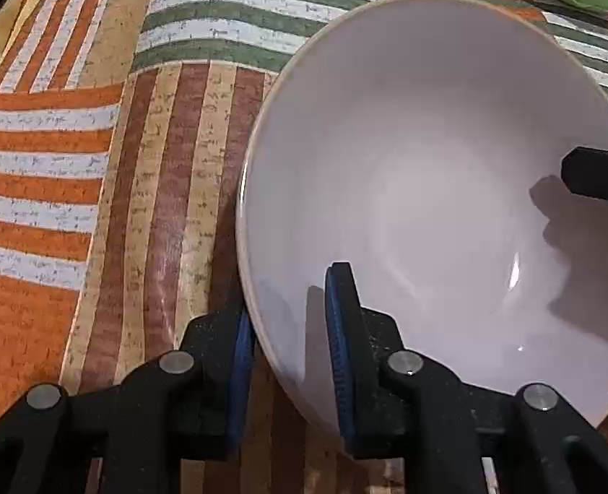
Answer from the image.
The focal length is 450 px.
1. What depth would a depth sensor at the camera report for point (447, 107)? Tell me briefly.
The camera is 160 mm from point (447, 107).
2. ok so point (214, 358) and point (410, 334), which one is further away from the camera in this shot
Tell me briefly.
Point (410, 334) is the farther one.
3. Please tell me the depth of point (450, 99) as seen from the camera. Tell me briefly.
Looks like 159 mm.
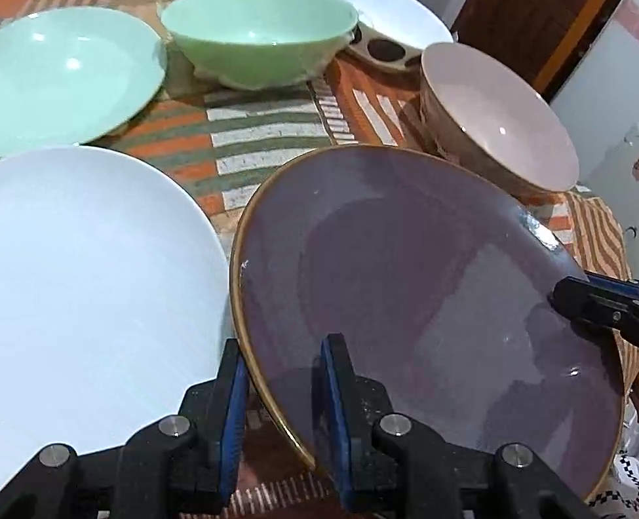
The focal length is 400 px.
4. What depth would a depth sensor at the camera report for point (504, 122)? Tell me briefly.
The camera is 330 mm from point (504, 122).
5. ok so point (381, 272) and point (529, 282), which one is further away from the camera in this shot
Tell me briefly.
Point (529, 282) is the farther one.
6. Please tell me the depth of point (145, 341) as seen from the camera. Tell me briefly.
Looks like 166 mm.
